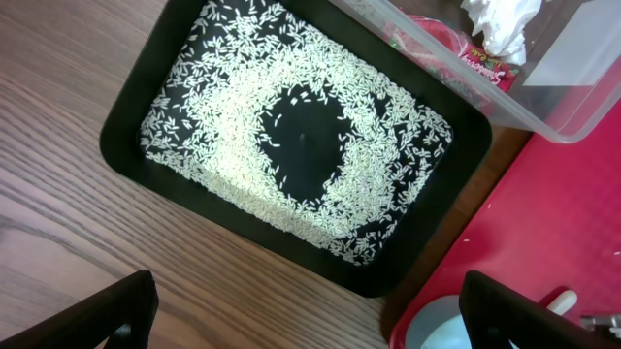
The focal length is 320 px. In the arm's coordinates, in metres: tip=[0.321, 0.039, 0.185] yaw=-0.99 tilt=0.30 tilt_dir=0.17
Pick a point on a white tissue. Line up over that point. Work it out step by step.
White tissue: at (501, 17)
Going straight down, the gripper lands at: (284, 173)
Error right in the image: about 0.172 m
Error up in the image: about 0.130 m
Image right, in the arm's axes = (cos(yaw), sin(yaw)) = (cos(-0.99), sin(-0.99)) = (0.549, -0.836)
Image up, in the arm's axes = (-sin(yaw), cos(yaw)) = (0.836, 0.549)
Move = error right * image right + error up * image up = 0.172 * (0.549, -0.836) + 0.130 * (0.836, 0.549) = (0.203, -0.072) m
New position = tip + move = (0.321, 0.039) + (0.203, -0.072) = (0.524, -0.033) m
Distance to move = sqrt(0.203^2 + (-0.072)^2) = 0.215 m
Lined up to begin with (within 0.02 m)? 0.215 >= 0.02, so no
